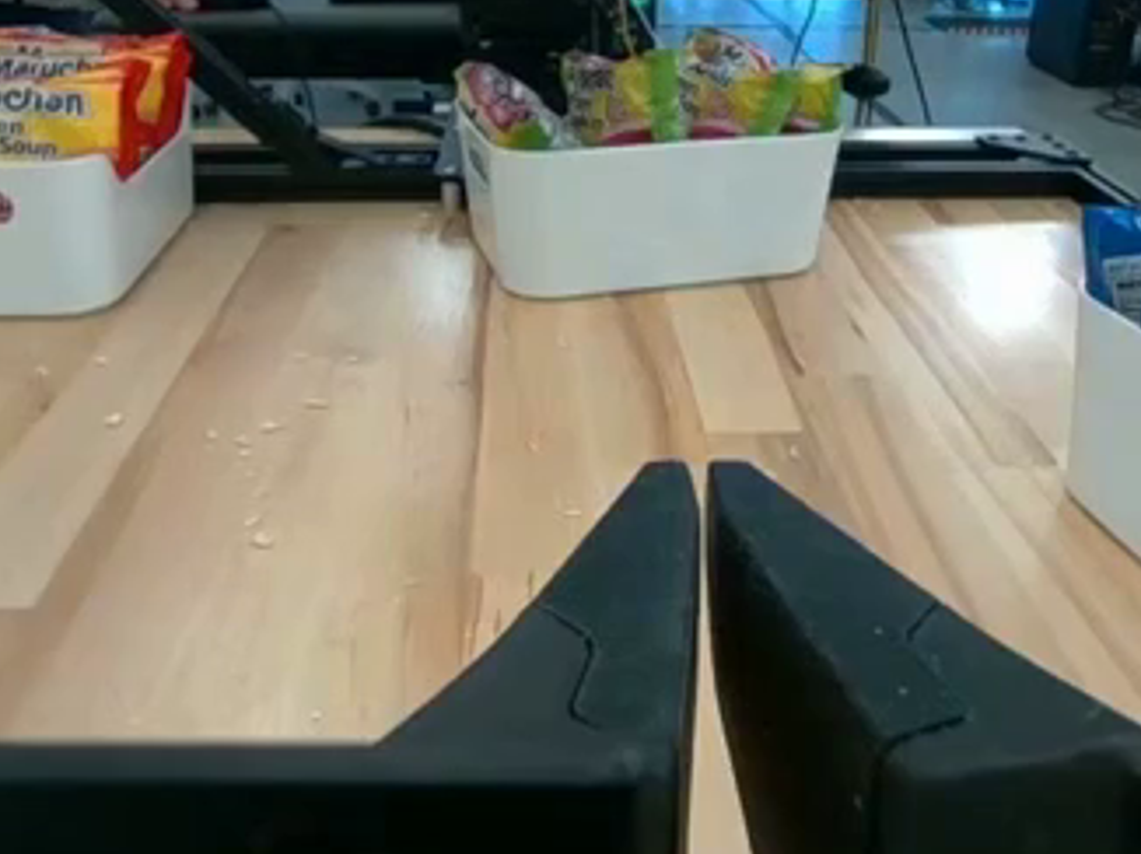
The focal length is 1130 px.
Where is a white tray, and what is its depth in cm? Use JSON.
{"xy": [659, 215], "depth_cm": 58.8}
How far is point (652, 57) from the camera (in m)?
0.573
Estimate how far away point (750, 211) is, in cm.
60.3
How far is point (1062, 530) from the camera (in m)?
0.408
